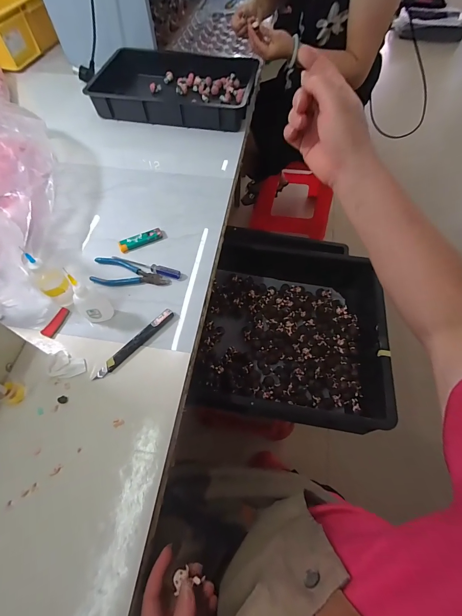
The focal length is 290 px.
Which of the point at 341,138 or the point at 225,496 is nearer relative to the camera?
the point at 341,138

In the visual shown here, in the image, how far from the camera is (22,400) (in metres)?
0.385

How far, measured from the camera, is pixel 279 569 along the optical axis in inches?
9.45

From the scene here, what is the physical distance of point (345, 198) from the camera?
323 millimetres

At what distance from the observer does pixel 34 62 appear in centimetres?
86.0

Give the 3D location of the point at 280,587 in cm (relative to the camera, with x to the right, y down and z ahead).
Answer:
(3.9, 21.9, 22.6)

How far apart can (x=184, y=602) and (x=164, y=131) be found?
48.72 inches

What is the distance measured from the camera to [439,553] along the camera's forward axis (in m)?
0.177

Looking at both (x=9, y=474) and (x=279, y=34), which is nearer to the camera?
(x=9, y=474)

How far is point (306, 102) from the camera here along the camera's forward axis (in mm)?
314

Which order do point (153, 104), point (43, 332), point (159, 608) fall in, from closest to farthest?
point (159, 608) → point (43, 332) → point (153, 104)

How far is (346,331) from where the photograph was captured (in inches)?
29.23

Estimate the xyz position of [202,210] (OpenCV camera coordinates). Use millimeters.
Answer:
(-57, -193, 569)

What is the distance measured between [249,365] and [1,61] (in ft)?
3.573

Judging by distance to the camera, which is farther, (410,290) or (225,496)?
(225,496)

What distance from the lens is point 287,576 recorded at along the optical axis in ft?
0.757

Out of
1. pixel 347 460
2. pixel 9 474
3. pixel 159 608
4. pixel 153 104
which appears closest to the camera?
pixel 159 608

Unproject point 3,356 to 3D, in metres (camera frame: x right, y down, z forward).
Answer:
(-0.311, 0.066, 0.394)

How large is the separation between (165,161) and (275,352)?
0.879 meters

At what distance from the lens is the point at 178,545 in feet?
1.250

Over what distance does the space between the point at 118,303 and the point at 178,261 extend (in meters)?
0.123

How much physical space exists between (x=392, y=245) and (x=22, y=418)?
0.494 metres

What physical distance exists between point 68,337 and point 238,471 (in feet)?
1.138
